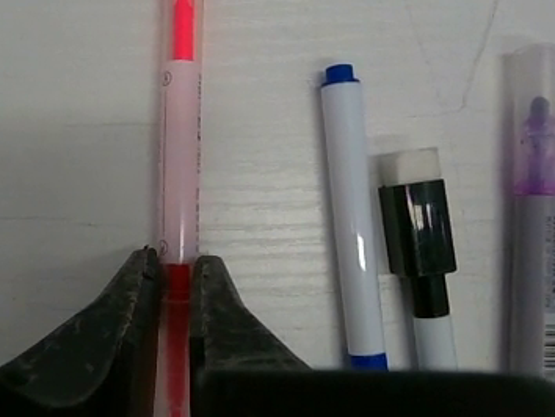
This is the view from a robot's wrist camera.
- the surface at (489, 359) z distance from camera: 16.7 cm
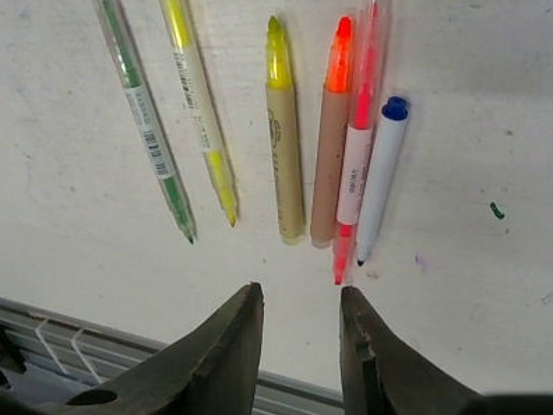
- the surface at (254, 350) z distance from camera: 13.6 cm
